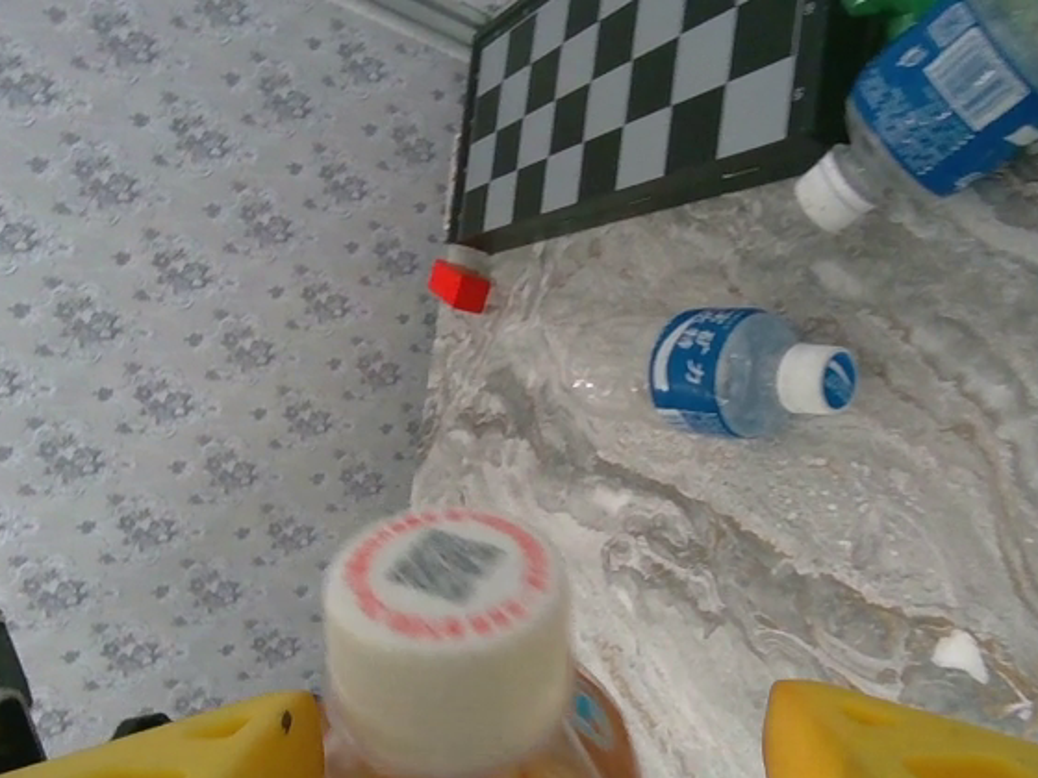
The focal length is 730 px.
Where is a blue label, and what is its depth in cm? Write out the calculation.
Pixel: (946, 100)
Edge pixels: (896, 41), (1003, 164)
Size in the image = sqrt((1003 - 896)**2 + (164 - 41)**2) = 163 px
Real size ~ 6.2 cm
Distance from the camera = focal length * real size / size in the image = 730 * 6.2 / 163 = 27.8 cm
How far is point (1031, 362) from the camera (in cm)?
27.9
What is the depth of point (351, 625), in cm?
8.0
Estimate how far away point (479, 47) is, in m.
0.603
